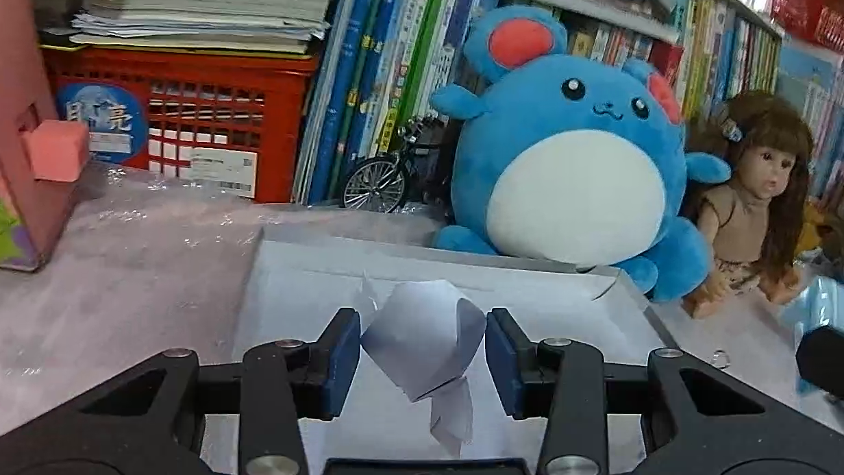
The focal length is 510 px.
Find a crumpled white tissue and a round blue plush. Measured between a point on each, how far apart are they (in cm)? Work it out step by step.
Crumpled white tissue: pixel (426, 355), depth ≈ 13.5 cm
Round blue plush: pixel (566, 170), depth ≈ 37.2 cm
Gap across the image ≈ 12.3 cm
Depth gap = 37.2 - 13.5 = 23.7 cm
Distance = √(gap across the image² + depth gap²) = √(12.3² + 23.7²) = 26.7 cm
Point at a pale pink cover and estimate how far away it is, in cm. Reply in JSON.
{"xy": [107, 273], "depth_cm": 30.3}
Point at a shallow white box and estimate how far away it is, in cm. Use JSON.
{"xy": [320, 269], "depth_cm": 36.9}
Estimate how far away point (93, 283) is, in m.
0.291
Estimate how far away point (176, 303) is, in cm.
30.0
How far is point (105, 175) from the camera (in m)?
0.389
